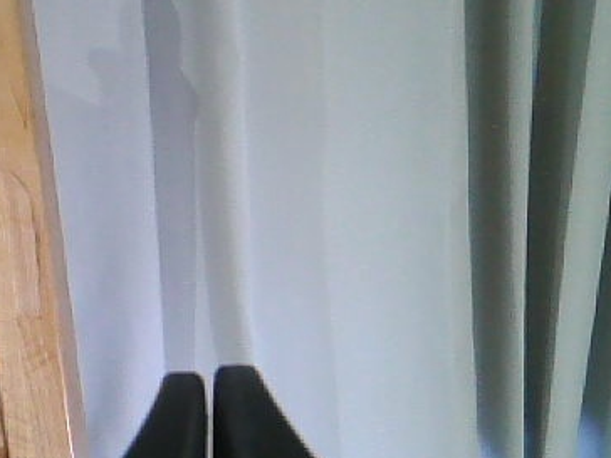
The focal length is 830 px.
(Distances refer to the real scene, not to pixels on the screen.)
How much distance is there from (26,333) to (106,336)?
149 millimetres

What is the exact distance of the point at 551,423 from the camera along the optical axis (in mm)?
1018

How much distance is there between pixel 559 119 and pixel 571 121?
18mm

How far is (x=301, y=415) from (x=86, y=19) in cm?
44.9

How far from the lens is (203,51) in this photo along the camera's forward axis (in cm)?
77.2

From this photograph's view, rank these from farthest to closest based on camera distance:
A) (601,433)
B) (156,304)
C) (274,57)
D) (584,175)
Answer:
(601,433) → (584,175) → (156,304) → (274,57)

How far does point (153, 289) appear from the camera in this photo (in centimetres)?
85.1

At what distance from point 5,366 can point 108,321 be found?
149 millimetres

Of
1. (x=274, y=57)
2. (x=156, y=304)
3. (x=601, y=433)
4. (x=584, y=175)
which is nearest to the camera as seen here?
(x=274, y=57)

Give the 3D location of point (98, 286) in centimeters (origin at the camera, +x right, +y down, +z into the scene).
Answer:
(-21.1, 5.9, 83.7)

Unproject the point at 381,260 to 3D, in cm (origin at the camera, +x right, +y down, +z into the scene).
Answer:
(7.5, 3.2, 84.5)

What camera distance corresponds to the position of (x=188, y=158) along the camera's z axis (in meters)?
0.819

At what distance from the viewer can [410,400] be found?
0.877m

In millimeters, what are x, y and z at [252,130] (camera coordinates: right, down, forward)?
(-49, -93, 777)

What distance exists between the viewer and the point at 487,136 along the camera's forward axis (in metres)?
0.905

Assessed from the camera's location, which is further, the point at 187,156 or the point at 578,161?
the point at 578,161

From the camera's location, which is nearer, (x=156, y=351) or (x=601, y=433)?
(x=156, y=351)

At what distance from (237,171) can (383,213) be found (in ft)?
0.541

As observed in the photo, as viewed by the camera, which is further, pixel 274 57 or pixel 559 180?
pixel 559 180

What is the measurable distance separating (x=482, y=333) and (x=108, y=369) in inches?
16.57

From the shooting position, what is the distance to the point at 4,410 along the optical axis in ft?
2.384

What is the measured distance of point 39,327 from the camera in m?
0.703

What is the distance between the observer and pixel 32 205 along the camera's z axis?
672 millimetres
